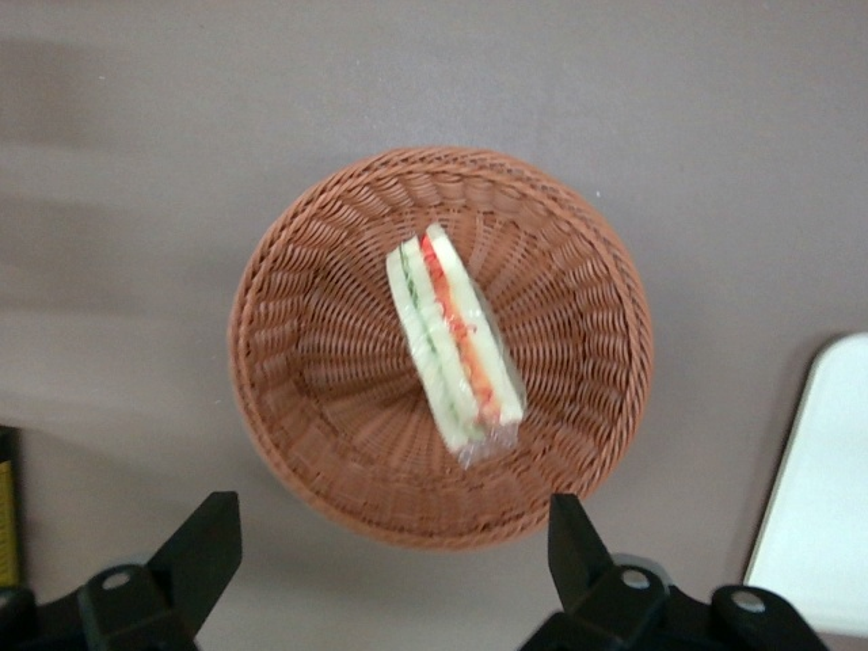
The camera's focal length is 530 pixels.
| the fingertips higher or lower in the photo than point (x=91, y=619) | Higher. |
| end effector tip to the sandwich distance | 158 mm. |
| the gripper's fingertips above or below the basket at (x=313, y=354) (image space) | Below. |
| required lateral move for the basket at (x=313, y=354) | Left. |
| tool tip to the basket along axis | 251 mm. |
